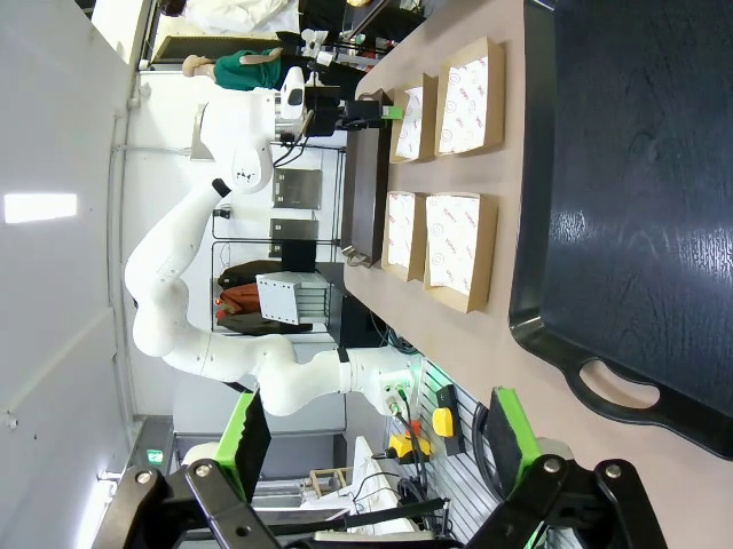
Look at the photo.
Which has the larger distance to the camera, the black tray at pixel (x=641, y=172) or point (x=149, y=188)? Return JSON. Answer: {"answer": "point (x=149, y=188)"}
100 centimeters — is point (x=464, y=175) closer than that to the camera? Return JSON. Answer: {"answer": true}
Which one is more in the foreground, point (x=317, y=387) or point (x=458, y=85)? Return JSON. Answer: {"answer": "point (x=458, y=85)"}
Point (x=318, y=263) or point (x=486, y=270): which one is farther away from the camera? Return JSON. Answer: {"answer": "point (x=318, y=263)"}
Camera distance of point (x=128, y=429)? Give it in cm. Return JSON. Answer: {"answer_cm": 395.4}
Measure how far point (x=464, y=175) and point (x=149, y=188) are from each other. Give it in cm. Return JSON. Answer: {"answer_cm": 420.9}
